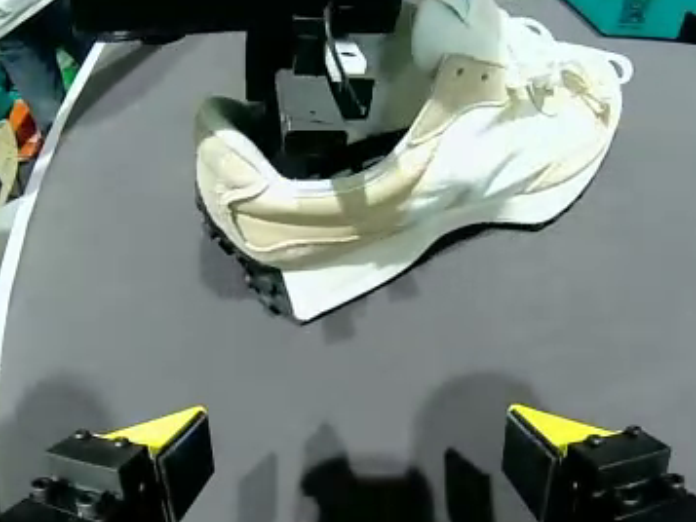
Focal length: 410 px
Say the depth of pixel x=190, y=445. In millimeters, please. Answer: 93 millimeters
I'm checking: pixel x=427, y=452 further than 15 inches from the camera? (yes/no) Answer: no
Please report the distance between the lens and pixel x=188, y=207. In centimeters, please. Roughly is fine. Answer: 29 centimeters
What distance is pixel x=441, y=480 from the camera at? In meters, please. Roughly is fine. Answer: 0.18 meters
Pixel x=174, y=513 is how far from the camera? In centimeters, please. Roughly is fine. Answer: 8 centimeters
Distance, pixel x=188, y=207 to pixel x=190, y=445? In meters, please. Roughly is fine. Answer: 0.23 meters
